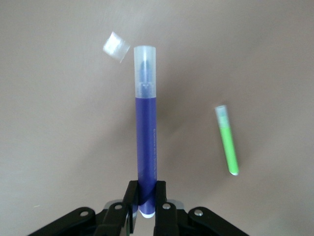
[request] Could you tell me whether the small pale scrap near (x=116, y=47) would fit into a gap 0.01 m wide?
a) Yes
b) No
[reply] b)
